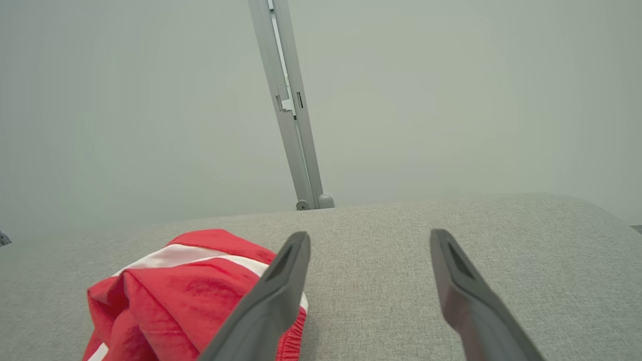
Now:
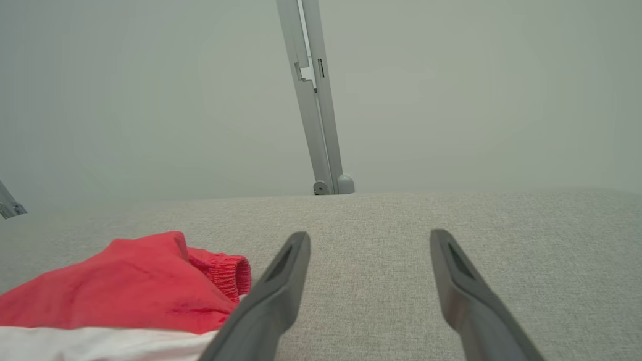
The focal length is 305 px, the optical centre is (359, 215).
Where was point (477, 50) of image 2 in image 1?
[434, 82]
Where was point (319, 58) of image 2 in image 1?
[298, 92]
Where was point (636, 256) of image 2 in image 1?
[558, 242]
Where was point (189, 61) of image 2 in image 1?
[178, 95]
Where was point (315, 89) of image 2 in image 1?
[295, 117]
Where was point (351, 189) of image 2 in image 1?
[331, 206]
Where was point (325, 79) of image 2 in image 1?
[303, 110]
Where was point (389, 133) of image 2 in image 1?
[363, 154]
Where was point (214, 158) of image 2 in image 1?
[201, 182]
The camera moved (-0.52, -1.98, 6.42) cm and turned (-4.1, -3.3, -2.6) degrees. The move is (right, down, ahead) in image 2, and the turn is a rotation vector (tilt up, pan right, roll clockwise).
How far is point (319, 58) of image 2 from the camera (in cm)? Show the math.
In image 1: (298, 92)
Lens distortion: small
Without the rotation = (298, 92) rotated by (4.1, 3.3, 2.6) degrees = (321, 65)
Shift in y = 65 - 58 = 7 px, too small to triangulate
Estimated depth: about 60.5 cm
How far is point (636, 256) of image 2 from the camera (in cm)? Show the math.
In image 1: (558, 242)
Lens distortion: too large to triangulate
Estimated depth: about 26.9 cm
